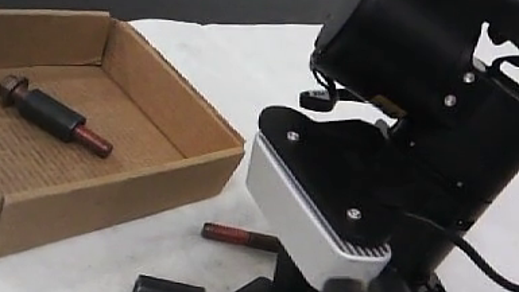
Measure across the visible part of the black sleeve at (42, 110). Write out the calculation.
True size: about 3.4 cm
Edge pixels: (23, 98), (73, 129)
Size in the image = sqrt((73 - 23)^2 + (129 - 98)^2) = 59 px
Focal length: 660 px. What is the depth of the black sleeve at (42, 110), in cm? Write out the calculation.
Distance from the camera = focal length * true size / size in the image = 660 * 3.4 / 59 = 38.0 cm
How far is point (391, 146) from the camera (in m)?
0.29
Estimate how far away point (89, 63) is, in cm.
48.0
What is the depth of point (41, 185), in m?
0.37
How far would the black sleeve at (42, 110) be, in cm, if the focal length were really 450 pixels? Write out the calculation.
Distance from the camera = focal length * true size / size in the image = 450 * 3.4 / 59 = 25.9 cm
